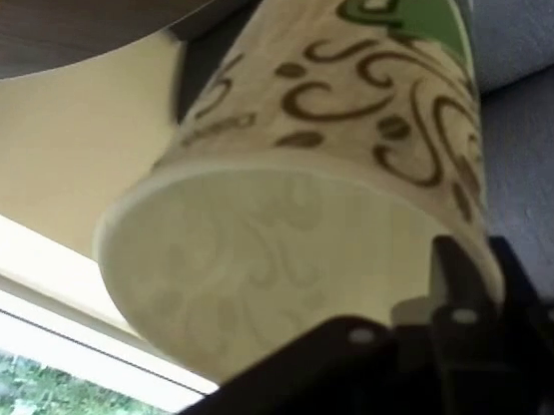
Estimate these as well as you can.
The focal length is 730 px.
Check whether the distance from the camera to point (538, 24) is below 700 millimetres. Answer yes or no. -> no
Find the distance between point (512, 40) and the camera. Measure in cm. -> 122.3 centimetres
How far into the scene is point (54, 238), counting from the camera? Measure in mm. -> 1003 millimetres
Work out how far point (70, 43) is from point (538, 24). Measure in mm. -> 936 millimetres
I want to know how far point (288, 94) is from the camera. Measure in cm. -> 15.9 centimetres
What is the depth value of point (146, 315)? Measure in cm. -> 18.6 centimetres
